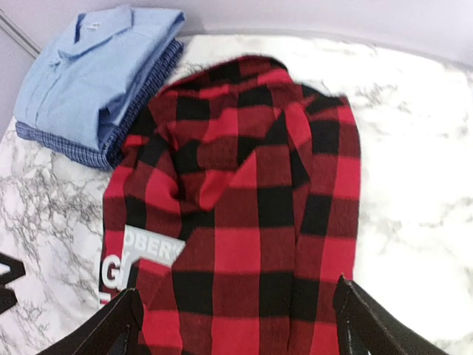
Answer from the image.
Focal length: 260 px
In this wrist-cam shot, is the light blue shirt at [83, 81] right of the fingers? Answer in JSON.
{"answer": false}

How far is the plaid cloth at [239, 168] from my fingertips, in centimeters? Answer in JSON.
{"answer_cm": 15.9}

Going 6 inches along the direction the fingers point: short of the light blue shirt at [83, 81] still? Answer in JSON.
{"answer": true}

